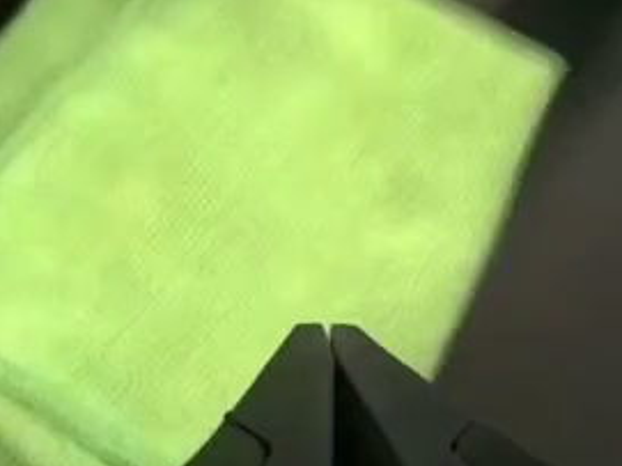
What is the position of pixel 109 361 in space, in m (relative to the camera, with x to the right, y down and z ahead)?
(-0.052, 0.033, 0.187)

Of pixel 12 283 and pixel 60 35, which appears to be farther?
pixel 60 35

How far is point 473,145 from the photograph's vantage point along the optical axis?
25.6 cm

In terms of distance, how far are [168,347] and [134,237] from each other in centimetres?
3.5

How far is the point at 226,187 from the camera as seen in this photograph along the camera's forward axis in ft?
0.730

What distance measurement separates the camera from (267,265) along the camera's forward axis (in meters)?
0.211

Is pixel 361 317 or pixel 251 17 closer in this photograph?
pixel 361 317

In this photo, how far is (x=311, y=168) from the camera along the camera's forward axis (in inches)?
9.17

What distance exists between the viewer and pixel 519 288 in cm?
23.1

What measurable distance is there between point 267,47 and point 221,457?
0.208 metres

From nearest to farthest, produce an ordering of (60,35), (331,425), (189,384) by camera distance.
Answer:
(331,425) < (189,384) < (60,35)

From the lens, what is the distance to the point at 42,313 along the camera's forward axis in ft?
0.618

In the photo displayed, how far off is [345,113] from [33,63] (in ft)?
0.336

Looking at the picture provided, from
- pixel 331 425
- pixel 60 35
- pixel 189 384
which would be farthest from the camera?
pixel 60 35

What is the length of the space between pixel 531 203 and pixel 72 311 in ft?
0.491

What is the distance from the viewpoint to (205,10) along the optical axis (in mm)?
257

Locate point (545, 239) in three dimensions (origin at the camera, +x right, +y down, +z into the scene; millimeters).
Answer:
(74, 2, 243)

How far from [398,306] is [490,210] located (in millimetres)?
52

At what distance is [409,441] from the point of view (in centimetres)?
7.1

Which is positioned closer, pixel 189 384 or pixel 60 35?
pixel 189 384

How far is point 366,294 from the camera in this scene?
0.213 m

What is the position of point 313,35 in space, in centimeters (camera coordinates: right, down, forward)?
(0.0, -7.0, 26.4)

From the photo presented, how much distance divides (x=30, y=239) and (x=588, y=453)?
16.3cm
